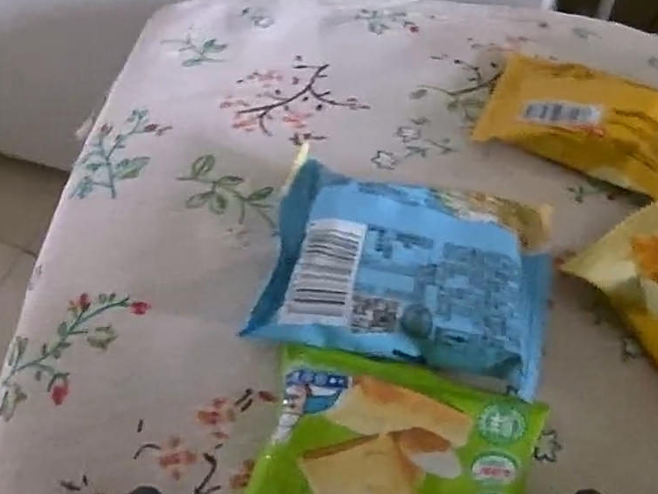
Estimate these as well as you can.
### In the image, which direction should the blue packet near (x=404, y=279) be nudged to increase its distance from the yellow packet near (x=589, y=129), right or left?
Left.

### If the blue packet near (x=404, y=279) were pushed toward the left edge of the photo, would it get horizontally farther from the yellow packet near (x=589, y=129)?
Yes.

